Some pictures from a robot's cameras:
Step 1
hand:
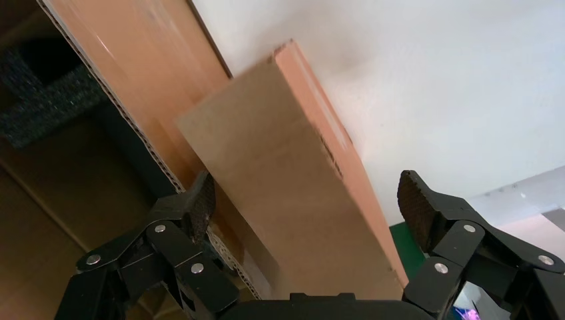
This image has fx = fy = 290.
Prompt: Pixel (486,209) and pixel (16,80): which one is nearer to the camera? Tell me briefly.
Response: pixel (16,80)

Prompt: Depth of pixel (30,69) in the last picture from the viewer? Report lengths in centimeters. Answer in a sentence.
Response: That's 30 cm.

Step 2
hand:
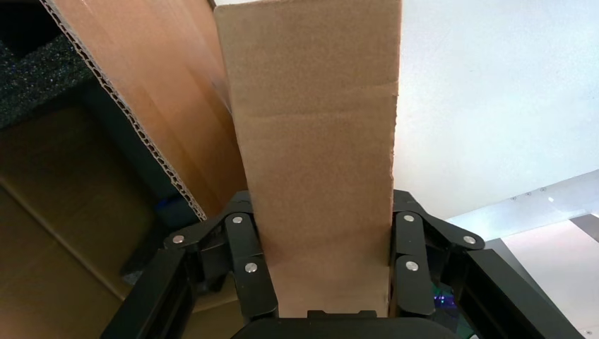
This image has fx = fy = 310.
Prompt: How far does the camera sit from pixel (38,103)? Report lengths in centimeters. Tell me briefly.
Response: About 29 cm.

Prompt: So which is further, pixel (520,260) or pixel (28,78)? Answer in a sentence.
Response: That would be pixel (520,260).

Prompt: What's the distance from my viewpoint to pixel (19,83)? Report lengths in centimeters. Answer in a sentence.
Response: Pixel (19,83) sits about 28 cm away.

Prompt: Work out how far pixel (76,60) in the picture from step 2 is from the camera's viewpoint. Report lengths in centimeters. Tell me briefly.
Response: Maybe 27 cm.

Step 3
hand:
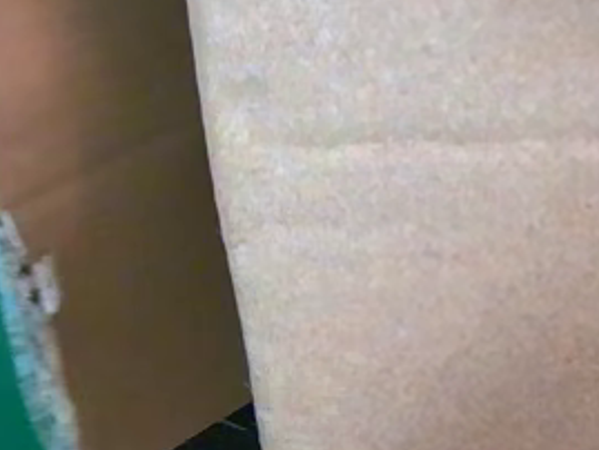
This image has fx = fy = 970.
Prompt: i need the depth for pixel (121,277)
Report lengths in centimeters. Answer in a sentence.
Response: I'd say 28 cm.

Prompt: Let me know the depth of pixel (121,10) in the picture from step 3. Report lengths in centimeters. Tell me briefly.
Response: Maybe 29 cm.

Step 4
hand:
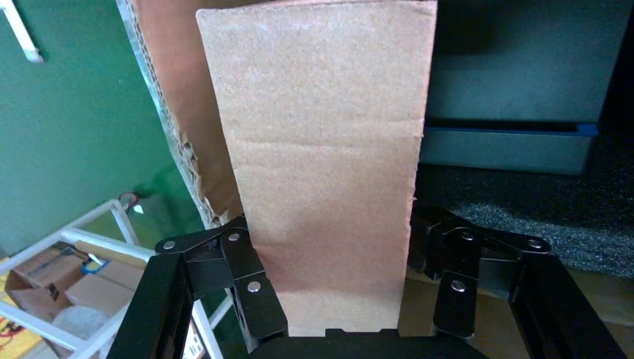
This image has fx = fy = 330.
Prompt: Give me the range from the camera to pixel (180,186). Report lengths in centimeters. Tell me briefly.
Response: 173 cm, roughly.

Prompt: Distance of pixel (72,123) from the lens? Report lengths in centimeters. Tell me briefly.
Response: About 176 cm.

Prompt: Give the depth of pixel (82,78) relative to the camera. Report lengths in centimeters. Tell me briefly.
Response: Depth: 154 cm.

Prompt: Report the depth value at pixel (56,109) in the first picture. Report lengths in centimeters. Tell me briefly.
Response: Roughly 31 cm from the viewpoint.

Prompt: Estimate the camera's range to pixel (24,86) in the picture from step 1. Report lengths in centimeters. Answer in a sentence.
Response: The depth is 31 cm.

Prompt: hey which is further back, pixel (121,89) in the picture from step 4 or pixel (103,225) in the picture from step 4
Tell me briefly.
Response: Probably pixel (103,225) in the picture from step 4.

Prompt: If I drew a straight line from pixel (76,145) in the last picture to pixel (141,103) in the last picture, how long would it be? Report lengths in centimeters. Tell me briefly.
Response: Roughly 72 cm.

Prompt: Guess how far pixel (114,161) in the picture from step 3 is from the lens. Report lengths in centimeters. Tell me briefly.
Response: Looks like 28 cm.

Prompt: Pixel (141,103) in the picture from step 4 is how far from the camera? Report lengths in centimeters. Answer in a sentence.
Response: It's 149 cm away.

